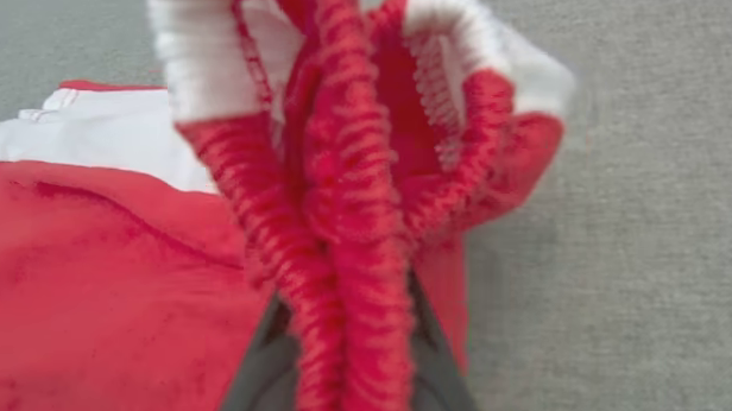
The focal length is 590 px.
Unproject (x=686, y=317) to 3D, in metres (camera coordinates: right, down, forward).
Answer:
(0.078, 0.027, 0.140)

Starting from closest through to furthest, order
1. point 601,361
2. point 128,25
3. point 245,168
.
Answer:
point 245,168
point 601,361
point 128,25

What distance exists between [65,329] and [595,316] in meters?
0.15

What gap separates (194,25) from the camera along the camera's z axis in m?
0.08

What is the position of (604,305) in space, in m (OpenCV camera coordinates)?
(0.061, 0.026, 0.148)

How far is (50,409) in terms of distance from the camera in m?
0.17

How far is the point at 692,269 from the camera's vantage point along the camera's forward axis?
14.6cm

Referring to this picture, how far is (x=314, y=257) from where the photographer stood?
80 millimetres

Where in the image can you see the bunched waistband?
(310,43)

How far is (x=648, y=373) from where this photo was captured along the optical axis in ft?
0.45

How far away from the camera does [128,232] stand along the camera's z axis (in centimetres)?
19.6

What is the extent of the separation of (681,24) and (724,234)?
7.9 cm

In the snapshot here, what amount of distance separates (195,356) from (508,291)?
87mm

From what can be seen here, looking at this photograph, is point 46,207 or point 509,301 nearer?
point 509,301

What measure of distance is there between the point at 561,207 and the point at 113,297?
139mm

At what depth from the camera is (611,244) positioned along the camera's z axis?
6.13 inches

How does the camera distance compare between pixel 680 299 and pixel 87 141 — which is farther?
pixel 87 141

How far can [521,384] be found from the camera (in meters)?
0.14
